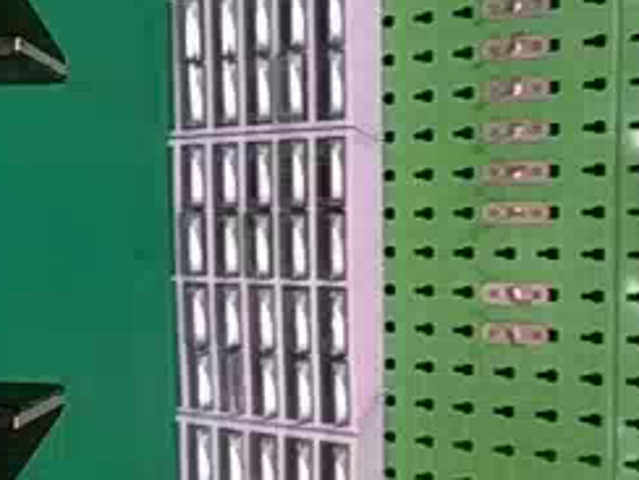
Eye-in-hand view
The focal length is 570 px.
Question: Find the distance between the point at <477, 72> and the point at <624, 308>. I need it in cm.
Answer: 33.1 centimeters.

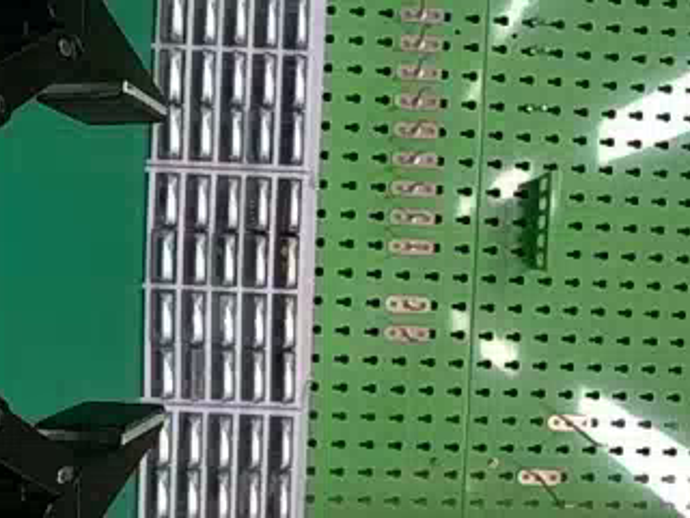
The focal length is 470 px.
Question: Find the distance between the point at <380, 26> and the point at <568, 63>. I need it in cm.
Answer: 33.2 centimeters.

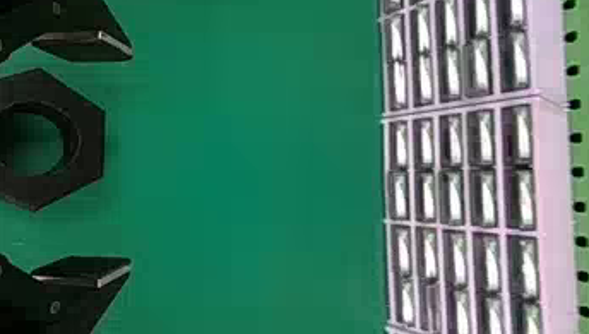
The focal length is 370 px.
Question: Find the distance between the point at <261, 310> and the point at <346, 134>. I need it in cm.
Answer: 26.8 centimeters.

